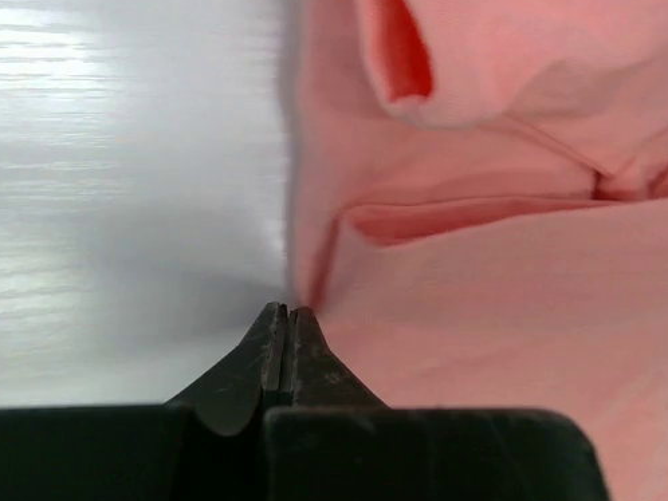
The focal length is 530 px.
Is the surface at (527, 161) farther from the camera than the surface at (415, 36)?
Yes
Estimate depth: the surface at (486, 220). [inches] No need to be exact.
6
Compute the depth of the surface at (85, 252) in camera coordinates. [inches] No need to be exact.
5
the camera and the surface at (93, 338) less than 2.8 in apart?
No
